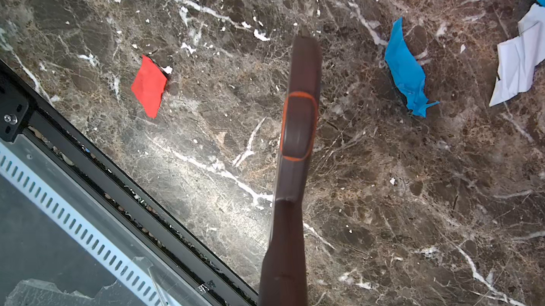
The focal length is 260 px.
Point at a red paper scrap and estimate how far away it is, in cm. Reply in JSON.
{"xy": [148, 86], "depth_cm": 33.7}
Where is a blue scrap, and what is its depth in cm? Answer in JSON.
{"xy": [408, 74], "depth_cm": 29.4}
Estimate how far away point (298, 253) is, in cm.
11.3
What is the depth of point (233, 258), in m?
0.360
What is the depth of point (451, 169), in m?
0.312
